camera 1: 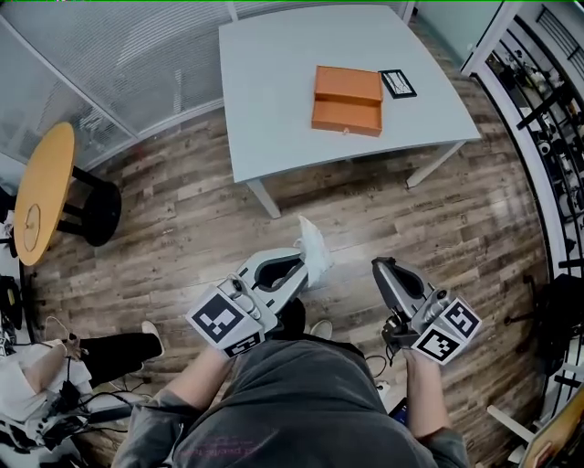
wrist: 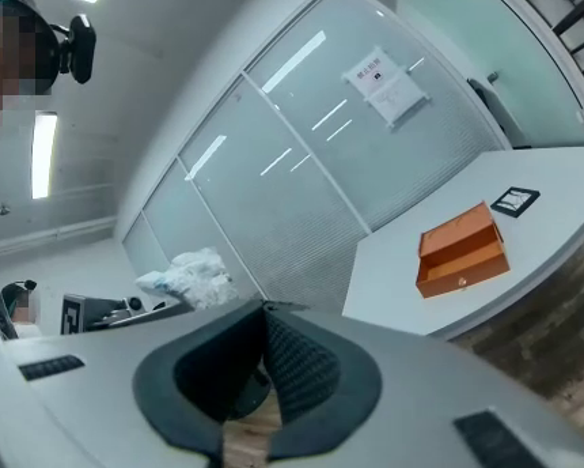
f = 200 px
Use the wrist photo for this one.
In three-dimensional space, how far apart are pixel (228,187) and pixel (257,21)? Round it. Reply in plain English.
They're about 1.5 metres apart.
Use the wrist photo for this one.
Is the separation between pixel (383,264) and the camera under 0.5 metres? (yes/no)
No.
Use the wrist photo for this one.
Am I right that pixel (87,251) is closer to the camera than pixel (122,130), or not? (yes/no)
No.
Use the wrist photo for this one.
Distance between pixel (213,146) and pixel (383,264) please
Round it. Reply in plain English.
Looks like 1.6 metres.
